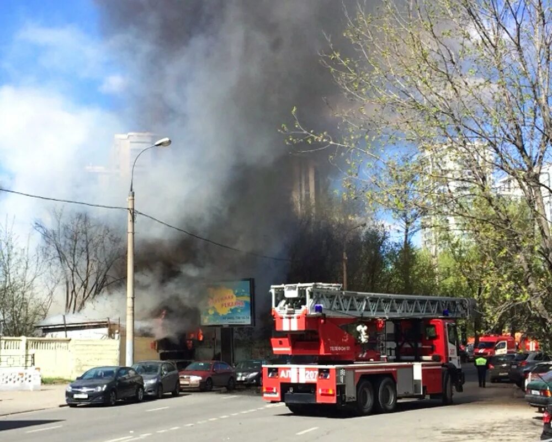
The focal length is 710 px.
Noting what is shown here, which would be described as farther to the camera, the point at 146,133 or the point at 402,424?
the point at 146,133

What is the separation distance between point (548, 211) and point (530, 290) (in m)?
1.91

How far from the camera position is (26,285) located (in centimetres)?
3600

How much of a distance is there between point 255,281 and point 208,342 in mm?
4321

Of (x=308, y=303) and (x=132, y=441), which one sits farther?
(x=308, y=303)

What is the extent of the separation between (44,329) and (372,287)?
65.3 ft

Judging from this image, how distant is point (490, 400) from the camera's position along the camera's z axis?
21625 millimetres

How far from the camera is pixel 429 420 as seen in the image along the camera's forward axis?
15719 mm

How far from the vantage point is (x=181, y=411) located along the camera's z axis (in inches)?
722

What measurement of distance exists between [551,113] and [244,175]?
84.3ft

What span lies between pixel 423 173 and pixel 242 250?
1109 inches

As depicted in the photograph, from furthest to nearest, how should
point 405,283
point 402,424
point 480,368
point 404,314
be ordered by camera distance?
point 405,283 → point 480,368 → point 404,314 → point 402,424

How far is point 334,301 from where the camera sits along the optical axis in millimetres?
16594

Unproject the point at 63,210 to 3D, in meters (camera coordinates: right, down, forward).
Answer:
(-11.51, -0.55, 38.28)

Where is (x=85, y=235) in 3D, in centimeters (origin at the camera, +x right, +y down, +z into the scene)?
(-1033, 79, 3838)

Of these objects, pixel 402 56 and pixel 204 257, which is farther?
pixel 204 257

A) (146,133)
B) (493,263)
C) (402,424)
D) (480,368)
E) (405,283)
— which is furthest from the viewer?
(405,283)

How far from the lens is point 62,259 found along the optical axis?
39188 millimetres

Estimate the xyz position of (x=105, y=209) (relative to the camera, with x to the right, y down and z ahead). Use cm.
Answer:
(-857, -57, 3553)

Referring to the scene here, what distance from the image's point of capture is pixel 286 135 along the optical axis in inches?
1203

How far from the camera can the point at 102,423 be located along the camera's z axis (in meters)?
15.5

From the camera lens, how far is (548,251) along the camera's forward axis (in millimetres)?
11648

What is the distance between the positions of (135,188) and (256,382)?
39.7ft
